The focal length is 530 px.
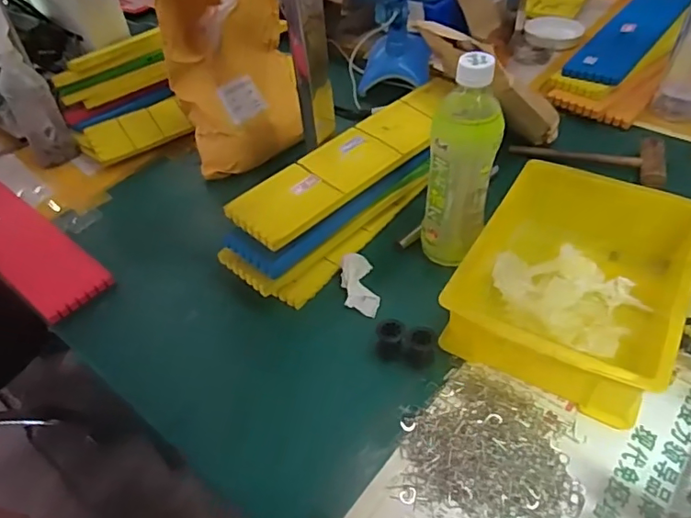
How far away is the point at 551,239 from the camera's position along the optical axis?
22.27 inches

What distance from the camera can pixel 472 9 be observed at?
889mm

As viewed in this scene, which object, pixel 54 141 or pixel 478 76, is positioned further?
pixel 54 141

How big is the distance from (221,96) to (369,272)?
0.956 ft

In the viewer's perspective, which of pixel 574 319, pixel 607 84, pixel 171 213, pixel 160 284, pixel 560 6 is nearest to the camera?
pixel 574 319

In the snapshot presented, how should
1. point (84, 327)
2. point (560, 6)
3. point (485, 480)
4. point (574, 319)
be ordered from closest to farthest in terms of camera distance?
point (485, 480) → point (574, 319) → point (84, 327) → point (560, 6)

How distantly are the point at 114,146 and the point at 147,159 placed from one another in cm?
4.7

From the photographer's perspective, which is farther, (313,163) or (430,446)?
(313,163)

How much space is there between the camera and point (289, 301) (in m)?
0.55

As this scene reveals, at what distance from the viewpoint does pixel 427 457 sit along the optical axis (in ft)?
1.40

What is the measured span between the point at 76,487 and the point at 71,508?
1.76 inches

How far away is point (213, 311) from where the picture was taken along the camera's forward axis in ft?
1.90

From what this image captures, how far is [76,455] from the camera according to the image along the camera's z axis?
1160 millimetres

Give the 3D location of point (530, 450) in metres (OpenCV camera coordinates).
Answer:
(0.148, 0.154, 0.426)

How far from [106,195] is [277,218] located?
316mm

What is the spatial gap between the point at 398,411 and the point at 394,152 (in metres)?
0.28

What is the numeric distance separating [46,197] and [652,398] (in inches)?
29.15

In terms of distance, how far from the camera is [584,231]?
0.56m

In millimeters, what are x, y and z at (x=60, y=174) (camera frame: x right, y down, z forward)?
(-411, -122, 745)

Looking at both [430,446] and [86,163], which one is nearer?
[430,446]

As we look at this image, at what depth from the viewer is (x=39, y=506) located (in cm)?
114.5

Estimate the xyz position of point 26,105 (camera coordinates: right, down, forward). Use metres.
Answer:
(-0.427, -0.206, 0.692)

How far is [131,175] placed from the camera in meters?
0.73
